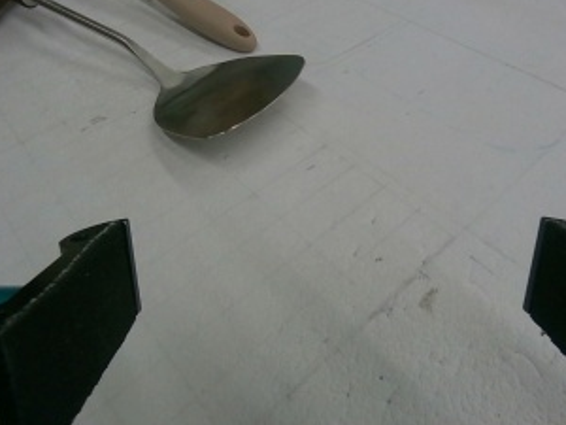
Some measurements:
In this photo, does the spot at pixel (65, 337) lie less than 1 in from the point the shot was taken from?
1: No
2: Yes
1: No
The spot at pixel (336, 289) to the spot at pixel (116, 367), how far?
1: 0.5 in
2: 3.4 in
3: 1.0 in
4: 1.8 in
2: 3.4 in
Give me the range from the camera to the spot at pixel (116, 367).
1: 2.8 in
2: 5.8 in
2: 5.8 in
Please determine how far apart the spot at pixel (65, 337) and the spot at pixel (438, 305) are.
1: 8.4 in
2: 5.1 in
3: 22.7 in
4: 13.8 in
2: 5.1 in
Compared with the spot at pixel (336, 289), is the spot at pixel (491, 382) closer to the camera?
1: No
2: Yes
2: Yes
